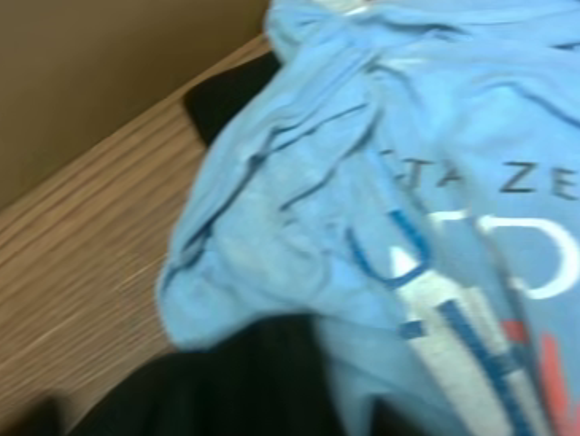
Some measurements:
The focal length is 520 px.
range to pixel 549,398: 169 millimetres
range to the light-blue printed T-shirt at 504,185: 207 millimetres
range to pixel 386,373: 202 millimetres
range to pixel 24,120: 261 millimetres
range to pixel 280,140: 237 millimetres
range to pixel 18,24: 224 millimetres
